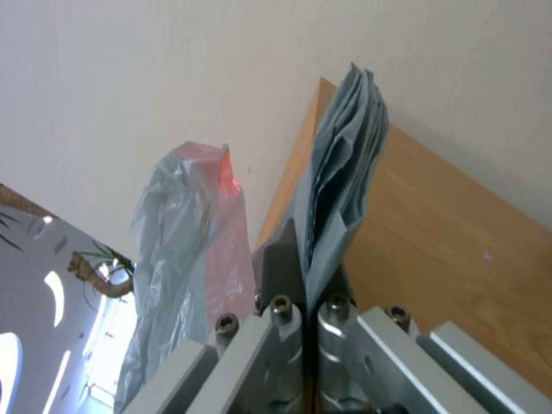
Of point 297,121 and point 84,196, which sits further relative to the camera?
point 84,196

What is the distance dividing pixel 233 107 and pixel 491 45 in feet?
1.188

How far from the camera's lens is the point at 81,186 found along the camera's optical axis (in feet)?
1.810

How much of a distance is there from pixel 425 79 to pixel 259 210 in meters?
0.302

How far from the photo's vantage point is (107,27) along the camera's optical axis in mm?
426

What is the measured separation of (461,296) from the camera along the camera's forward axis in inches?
7.13

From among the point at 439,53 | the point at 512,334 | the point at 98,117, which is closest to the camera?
the point at 512,334

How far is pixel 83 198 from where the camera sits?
563 millimetres

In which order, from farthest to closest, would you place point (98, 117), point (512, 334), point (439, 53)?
point (98, 117), point (439, 53), point (512, 334)

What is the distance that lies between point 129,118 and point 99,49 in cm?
8.8

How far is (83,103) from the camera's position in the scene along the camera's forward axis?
1.579 ft

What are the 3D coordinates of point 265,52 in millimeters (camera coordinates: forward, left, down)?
(406, 15, -170)

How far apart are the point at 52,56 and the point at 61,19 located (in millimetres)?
55

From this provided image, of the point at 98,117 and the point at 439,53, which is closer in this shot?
the point at 439,53

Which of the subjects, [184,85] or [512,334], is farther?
[184,85]

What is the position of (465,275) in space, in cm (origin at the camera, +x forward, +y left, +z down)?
(20.3, -13.8, 3.7)

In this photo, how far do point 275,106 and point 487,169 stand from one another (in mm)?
333

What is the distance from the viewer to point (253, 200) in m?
0.502

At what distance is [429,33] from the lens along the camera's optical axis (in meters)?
0.368

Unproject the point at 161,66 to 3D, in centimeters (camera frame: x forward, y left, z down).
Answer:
(43.6, 17.9, -16.7)

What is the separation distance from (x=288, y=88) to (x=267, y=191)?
0.450ft

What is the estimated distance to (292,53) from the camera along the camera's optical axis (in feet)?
1.315

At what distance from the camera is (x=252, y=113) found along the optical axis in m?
0.442
